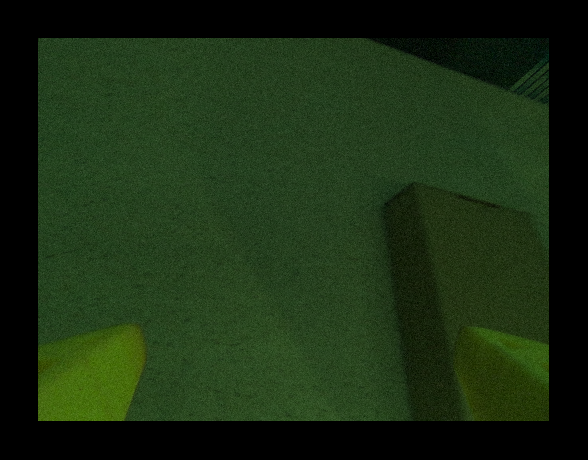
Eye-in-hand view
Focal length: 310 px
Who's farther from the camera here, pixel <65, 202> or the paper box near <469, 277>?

the paper box near <469, 277>

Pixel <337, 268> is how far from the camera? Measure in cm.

28.3 centimeters

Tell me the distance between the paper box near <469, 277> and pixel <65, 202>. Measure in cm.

32.4 centimeters

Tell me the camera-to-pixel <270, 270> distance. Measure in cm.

25.9 centimeters

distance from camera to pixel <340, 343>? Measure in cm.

25.2 centimeters

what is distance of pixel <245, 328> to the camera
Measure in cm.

23.1 centimeters

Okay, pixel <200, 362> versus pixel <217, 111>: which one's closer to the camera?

pixel <200, 362>

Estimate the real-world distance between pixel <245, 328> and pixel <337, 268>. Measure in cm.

10.0 centimeters

